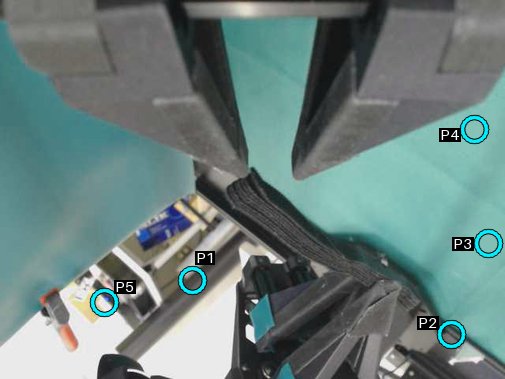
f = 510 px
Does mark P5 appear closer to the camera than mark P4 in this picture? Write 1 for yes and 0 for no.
0
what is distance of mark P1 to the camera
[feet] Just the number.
10.8
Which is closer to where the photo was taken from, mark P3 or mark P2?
mark P3
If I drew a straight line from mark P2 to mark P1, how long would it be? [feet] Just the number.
9.1
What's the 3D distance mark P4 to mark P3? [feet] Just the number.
0.5
